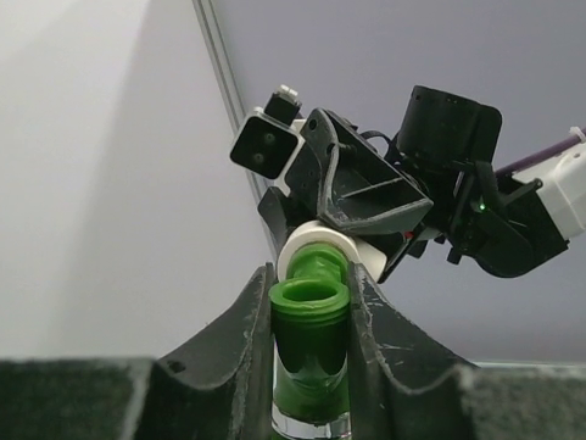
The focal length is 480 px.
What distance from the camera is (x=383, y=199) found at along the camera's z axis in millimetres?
265

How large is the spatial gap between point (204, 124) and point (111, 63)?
0.677 feet

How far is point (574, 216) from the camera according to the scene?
33.8cm

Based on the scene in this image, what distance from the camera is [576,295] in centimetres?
76.7

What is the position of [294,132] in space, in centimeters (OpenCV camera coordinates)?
(0.1, -6.4, 34.8)

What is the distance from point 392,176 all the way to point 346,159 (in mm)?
29

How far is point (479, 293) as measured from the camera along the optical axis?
0.858m

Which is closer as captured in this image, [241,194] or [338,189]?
[338,189]

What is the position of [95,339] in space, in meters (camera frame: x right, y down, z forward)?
(-0.289, 0.175, 0.713)

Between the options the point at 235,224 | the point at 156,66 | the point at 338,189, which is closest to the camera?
the point at 338,189

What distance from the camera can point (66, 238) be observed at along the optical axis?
694 mm

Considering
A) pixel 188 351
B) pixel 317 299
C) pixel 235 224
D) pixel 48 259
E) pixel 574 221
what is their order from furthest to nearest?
1. pixel 235 224
2. pixel 48 259
3. pixel 574 221
4. pixel 317 299
5. pixel 188 351

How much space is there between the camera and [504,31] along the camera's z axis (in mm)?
692

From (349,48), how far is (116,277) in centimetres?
54.6

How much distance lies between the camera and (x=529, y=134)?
721mm

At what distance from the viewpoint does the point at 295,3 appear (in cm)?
85.6

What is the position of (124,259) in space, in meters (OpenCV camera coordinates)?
(-0.265, 0.061, 0.767)

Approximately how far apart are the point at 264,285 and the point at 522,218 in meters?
0.277

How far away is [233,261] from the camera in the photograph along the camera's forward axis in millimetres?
963

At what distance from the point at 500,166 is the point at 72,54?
27.11 inches

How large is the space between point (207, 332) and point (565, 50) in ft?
2.449

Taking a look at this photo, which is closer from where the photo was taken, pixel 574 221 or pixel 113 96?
pixel 574 221

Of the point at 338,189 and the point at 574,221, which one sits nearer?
the point at 338,189
